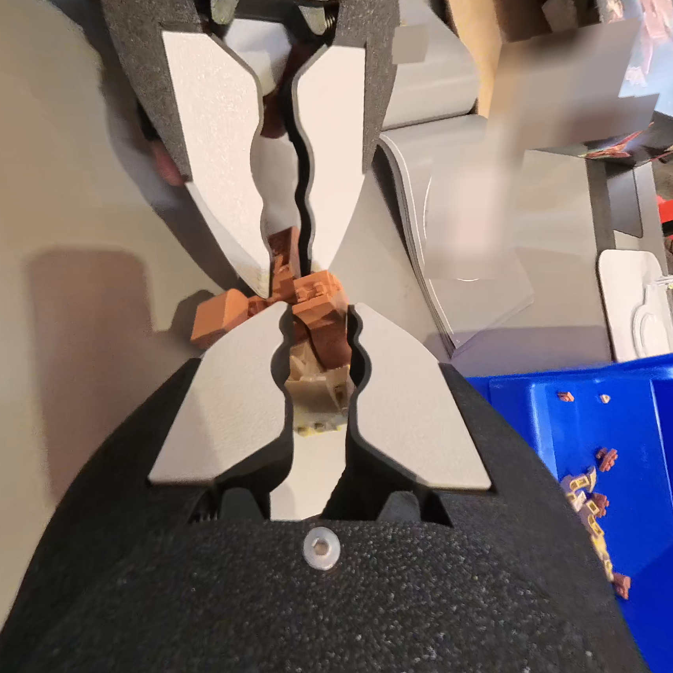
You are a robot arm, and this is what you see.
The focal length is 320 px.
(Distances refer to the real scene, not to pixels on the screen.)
- Can you measure point column 117, row 197 to point column 657, row 324?
- 58.2 centimeters.
- Depth of the white tray at pixel column 635, row 305 from the viewer?
- 41.1 centimeters.
- what is distance of point column 612, row 521 to the camera
- 29.3 centimeters.
- quick q: point column 657, row 324 under 30 centimeters from the cam?
- No.
- How much extra distance from the camera does point column 545, row 197 have compared with point column 177, row 245?
- 17.8 centimeters.
- How far from the camera would you say point column 115, row 445 is?
- 6.7 centimeters.
- Does point column 117, row 197 lie beyond 28 centimeters of the camera?
- No.
